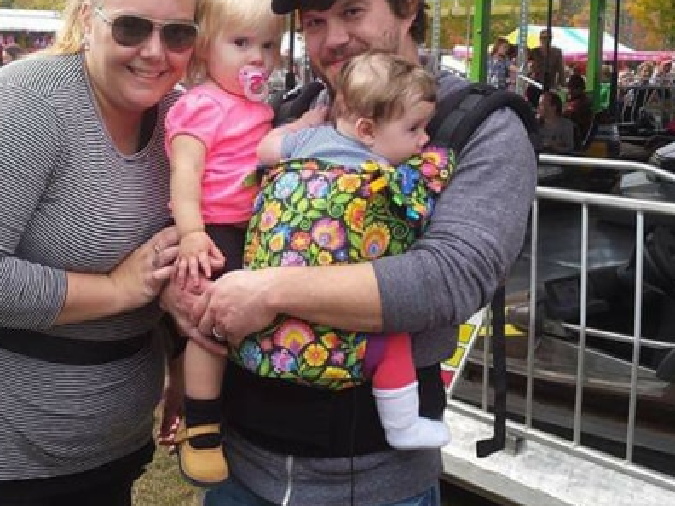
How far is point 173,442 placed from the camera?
1854 mm

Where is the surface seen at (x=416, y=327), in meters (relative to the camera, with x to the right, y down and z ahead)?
(0.12, 0.11, 1.53)

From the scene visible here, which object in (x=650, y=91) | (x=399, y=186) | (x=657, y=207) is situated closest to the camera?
(x=399, y=186)

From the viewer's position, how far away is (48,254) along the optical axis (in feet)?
5.62

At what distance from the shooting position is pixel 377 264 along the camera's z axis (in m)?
1.51

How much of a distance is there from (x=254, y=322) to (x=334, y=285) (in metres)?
0.14

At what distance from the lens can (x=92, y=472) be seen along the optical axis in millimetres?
1921

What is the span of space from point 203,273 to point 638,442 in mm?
2610

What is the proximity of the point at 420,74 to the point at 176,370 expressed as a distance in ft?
2.79

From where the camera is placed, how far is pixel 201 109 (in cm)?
176

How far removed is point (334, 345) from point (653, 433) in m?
2.61

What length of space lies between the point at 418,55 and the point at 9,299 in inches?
32.0

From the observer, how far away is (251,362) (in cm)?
159

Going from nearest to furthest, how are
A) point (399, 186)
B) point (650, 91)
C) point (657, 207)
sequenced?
point (399, 186)
point (657, 207)
point (650, 91)

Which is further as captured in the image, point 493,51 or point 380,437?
point 493,51

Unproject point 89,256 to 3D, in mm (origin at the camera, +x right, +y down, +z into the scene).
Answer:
(-439, 6, 1734)

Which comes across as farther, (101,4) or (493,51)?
(493,51)

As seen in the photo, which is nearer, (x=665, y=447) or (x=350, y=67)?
(x=350, y=67)

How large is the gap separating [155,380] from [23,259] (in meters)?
0.42

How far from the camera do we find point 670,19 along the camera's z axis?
3868cm

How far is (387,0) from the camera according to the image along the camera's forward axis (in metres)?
1.67

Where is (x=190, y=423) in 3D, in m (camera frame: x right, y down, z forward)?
(-0.26, 0.30, 1.72)

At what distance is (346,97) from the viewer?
1576 millimetres
